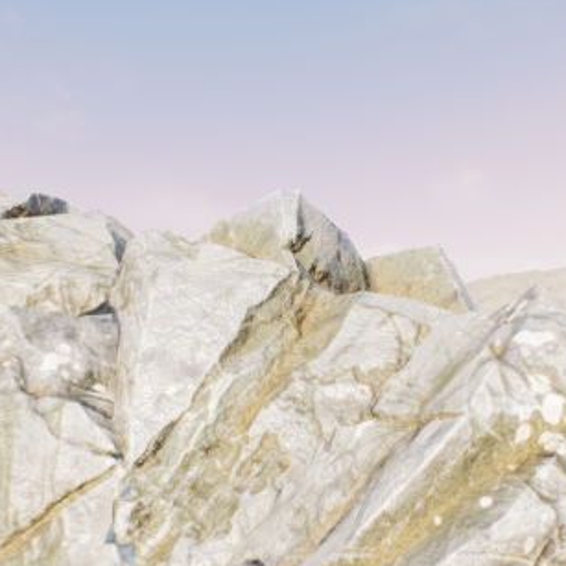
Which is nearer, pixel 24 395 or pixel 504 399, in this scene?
pixel 504 399

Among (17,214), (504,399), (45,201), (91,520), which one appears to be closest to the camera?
(504,399)

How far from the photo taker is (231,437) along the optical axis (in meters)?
14.9

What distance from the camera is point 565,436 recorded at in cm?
960

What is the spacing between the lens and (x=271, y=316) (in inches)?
691

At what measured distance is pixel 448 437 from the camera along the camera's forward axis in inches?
389

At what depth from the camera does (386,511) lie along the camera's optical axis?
9760mm

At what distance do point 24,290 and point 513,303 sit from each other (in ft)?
51.3

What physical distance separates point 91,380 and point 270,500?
6.35m

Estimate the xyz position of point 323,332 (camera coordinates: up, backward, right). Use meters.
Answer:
(-1.50, -17.31, 1.20)

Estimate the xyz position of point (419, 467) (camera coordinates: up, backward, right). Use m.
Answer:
(-3.11, -9.82, 2.29)

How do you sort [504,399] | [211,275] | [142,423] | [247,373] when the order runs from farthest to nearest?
1. [211,275]
2. [247,373]
3. [142,423]
4. [504,399]

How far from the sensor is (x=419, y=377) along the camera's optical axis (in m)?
13.0

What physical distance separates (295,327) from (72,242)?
11164mm

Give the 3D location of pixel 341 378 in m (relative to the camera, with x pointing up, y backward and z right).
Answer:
(-2.55, -15.49, 1.56)

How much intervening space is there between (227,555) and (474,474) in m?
5.82

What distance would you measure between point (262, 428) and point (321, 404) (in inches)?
64.4

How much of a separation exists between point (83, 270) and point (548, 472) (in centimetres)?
1729

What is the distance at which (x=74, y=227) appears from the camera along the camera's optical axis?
988 inches

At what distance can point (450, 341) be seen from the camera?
1311 centimetres

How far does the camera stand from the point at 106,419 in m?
15.2

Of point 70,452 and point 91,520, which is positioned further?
point 70,452

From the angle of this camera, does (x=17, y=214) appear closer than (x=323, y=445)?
No
